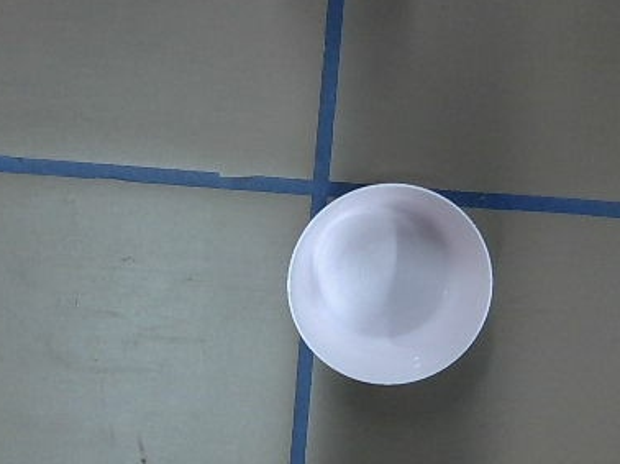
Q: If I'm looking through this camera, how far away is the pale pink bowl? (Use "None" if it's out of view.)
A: 0.479 m
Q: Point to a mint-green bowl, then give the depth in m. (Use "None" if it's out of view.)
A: None
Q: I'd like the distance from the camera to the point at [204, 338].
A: 0.490 m
